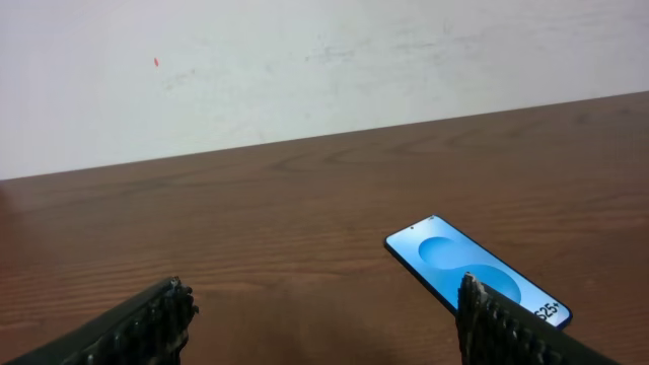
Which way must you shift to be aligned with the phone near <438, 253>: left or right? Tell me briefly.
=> Right, as far as I can tell.
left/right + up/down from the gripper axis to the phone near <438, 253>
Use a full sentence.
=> It's 4.3 inches right and 5.2 inches down in the gripper's frame.
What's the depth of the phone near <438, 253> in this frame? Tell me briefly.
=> The camera is 12.7 inches from the phone near <438, 253>.
